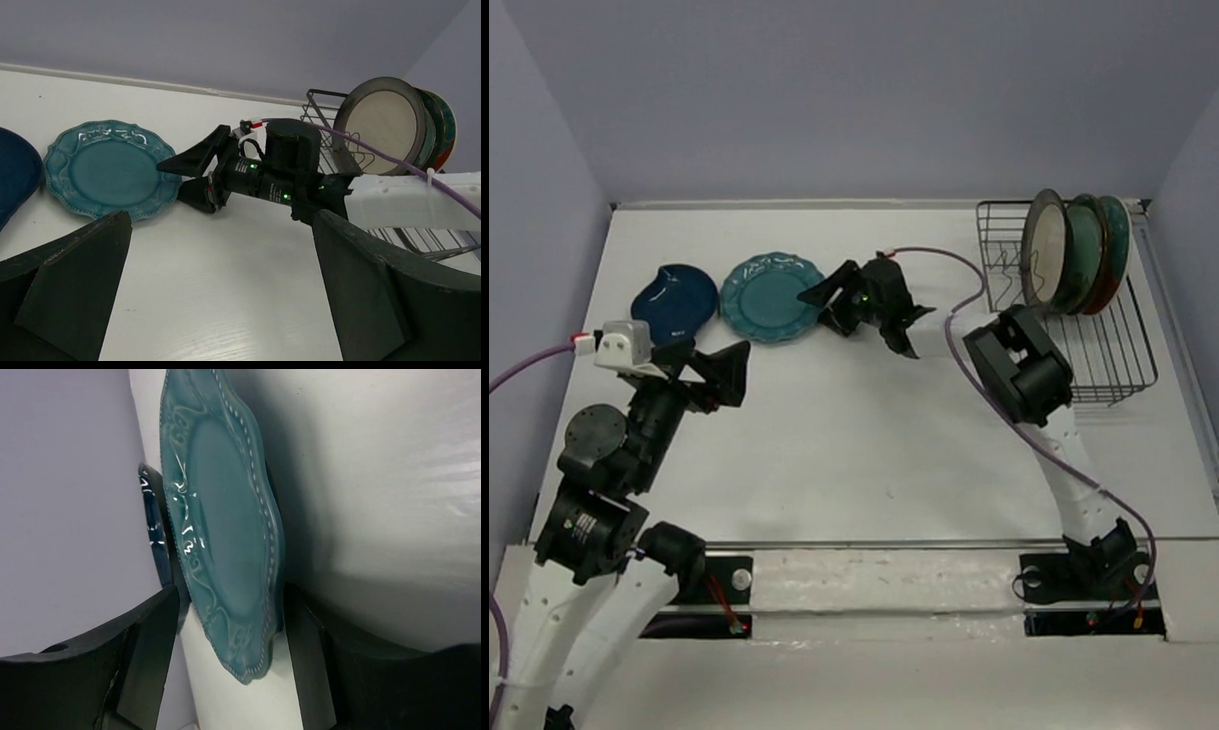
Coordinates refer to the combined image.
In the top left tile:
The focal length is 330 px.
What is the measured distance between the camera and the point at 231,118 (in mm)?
730

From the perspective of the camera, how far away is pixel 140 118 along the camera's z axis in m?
0.62

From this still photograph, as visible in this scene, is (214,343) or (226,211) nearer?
(214,343)

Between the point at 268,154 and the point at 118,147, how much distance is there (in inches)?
10.18

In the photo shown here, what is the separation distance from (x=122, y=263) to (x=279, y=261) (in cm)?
41.6

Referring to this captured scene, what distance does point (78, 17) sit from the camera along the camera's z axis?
584mm

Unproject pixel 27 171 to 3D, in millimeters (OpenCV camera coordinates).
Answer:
(-289, -12, 443)

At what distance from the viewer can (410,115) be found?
63.7 centimetres

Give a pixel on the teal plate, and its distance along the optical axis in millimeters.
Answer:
[109,167], 518 millimeters

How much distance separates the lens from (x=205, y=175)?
54.8 centimetres

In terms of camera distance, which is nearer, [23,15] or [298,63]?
[23,15]

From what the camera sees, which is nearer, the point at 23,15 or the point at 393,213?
the point at 393,213

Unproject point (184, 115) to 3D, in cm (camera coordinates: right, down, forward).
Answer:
(-11.5, -13.3, 67.5)

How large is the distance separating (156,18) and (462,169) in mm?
789

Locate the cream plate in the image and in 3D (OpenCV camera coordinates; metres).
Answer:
(385,126), at (0.298, -0.110, 0.684)

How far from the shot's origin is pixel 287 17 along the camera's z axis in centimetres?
70.9

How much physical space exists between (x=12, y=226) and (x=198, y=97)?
1.476 ft

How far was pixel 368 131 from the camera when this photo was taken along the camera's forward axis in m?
0.71

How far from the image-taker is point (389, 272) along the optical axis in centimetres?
8.1
